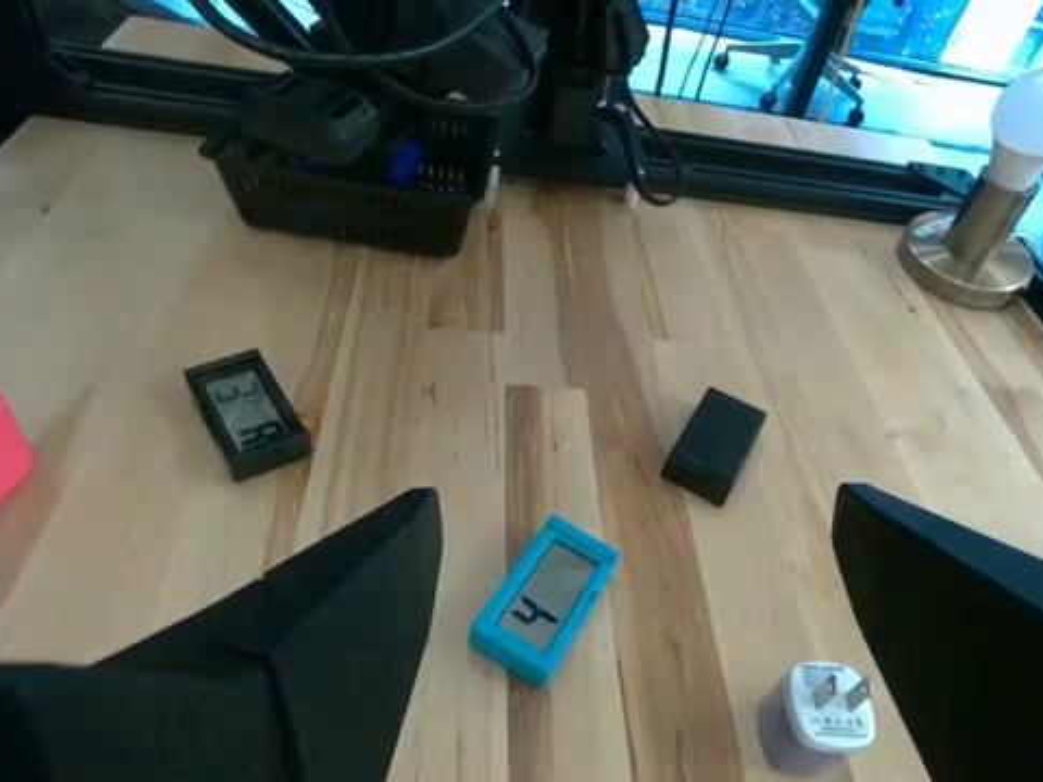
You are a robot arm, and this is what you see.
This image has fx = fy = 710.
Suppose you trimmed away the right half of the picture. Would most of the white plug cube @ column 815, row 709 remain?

No.

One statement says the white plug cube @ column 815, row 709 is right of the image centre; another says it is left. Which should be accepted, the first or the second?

The first.

